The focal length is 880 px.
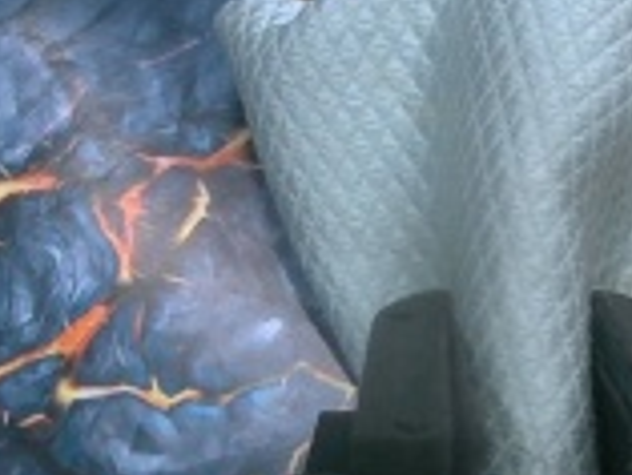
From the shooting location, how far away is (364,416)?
0.240 feet

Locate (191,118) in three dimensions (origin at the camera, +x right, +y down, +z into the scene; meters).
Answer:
(-0.018, -0.017, 0.134)

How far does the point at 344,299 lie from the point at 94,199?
0.044m

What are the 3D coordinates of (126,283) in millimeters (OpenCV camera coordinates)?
(-24, 6, 120)

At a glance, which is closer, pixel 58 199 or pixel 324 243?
pixel 324 243

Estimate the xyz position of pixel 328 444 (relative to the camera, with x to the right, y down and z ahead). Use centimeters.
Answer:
(0.1, 1.9, 7.8)

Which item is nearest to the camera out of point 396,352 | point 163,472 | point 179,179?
point 396,352

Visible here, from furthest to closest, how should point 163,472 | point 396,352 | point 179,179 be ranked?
point 179,179 > point 163,472 > point 396,352

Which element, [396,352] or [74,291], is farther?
[74,291]

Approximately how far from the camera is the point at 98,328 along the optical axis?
11.7cm

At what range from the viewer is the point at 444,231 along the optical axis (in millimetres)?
93

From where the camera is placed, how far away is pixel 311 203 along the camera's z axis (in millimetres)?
102

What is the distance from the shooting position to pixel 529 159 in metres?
0.084

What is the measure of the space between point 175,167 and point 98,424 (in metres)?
0.039

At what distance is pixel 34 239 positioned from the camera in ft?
0.406

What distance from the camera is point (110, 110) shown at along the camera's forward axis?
13.5 cm

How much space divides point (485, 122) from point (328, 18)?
0.082 feet

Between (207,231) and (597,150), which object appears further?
(207,231)

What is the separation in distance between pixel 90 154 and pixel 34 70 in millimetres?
18

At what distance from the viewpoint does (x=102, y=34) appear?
0.465 ft

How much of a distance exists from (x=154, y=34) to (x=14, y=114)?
24mm

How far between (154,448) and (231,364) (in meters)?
0.014

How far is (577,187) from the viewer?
0.275ft
